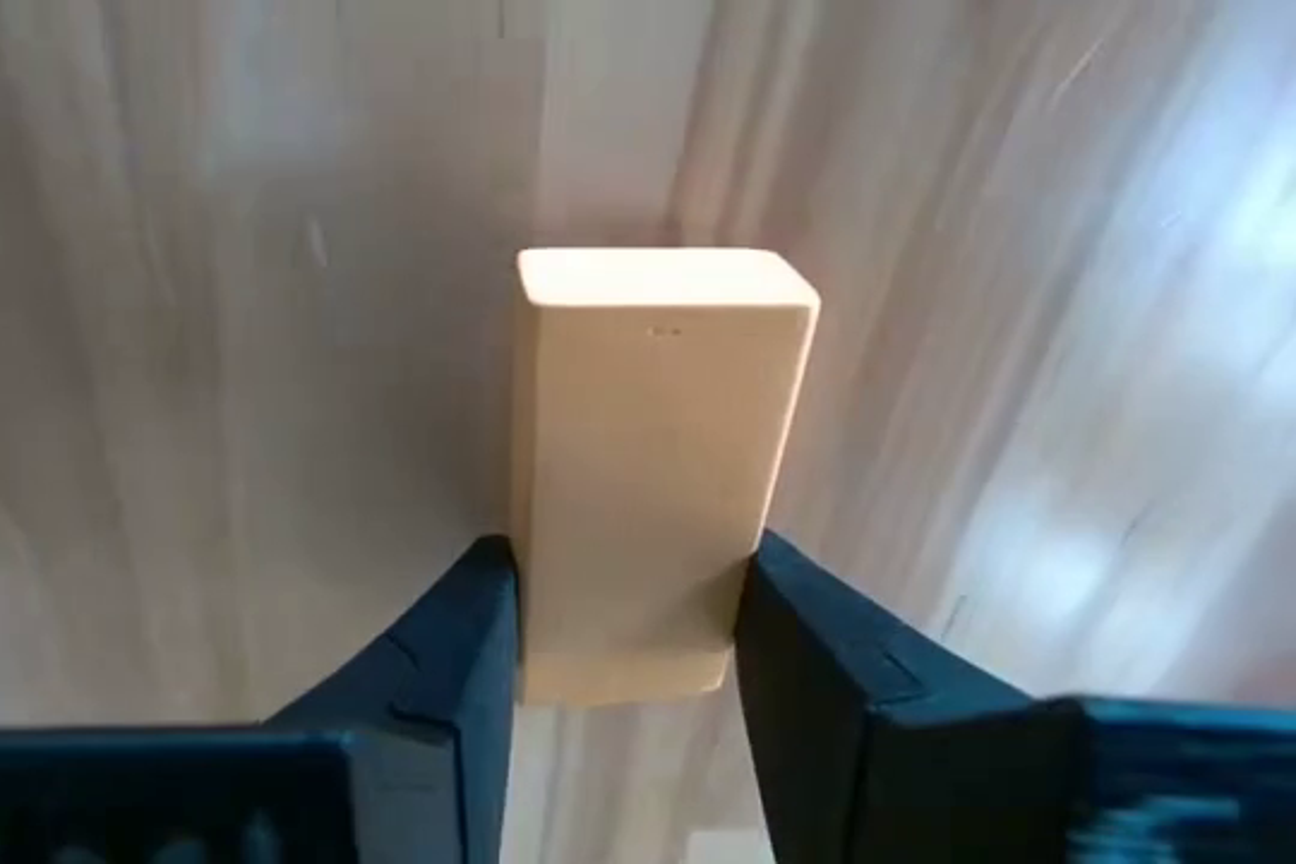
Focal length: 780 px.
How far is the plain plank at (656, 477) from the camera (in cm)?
8.9
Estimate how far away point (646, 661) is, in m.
0.102
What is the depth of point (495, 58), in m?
0.084
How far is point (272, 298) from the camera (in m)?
0.093
